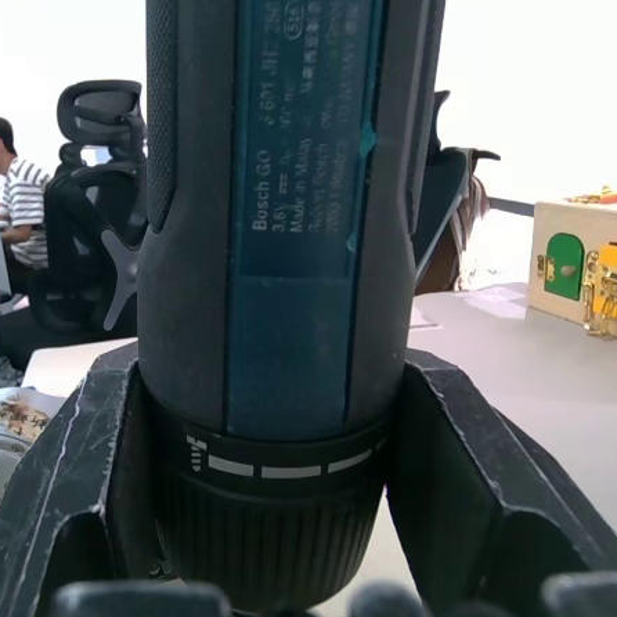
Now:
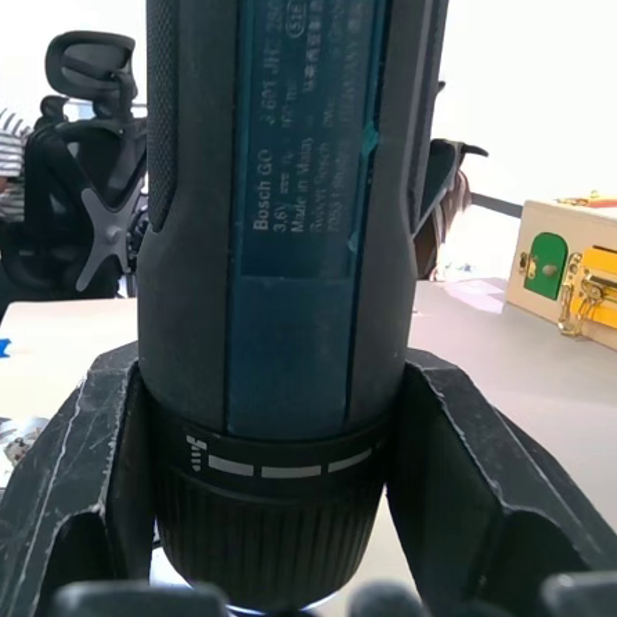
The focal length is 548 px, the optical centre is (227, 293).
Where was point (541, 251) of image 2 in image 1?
[557, 252]
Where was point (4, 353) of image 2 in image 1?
hidden
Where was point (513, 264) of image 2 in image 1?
[531, 268]
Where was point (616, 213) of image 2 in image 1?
out of view
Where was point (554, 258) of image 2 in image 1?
[571, 258]
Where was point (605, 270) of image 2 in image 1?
out of view
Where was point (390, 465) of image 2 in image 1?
on the gripper
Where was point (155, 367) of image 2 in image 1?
on the gripper
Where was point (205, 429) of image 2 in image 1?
on the gripper
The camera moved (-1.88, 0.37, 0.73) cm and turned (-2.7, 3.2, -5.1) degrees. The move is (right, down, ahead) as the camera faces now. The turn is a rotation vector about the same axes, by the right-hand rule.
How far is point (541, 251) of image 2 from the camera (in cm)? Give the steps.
Match in image 1: (557, 252)
Lens distortion: small
Corrected for the turn = (557, 252) rotated by (2.7, -3.2, 5.1) degrees = (521, 255)
Disparity in x = 521 - 541 = -20 px
Pixels from centre = 521 - 227 = 294 px
Depth = (focal length · move right - pixels from centre · move ahead) / disparity = (548 · (-1.88) - 294 · 0.73) / (-20) = (-1030.24 - 214.62) / (-20) = -1244.86 / (-20) = 62.2 cm
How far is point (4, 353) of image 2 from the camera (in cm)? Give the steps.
Match in image 1: hidden, so can't triangulate
Depth ≈ 52.8 cm
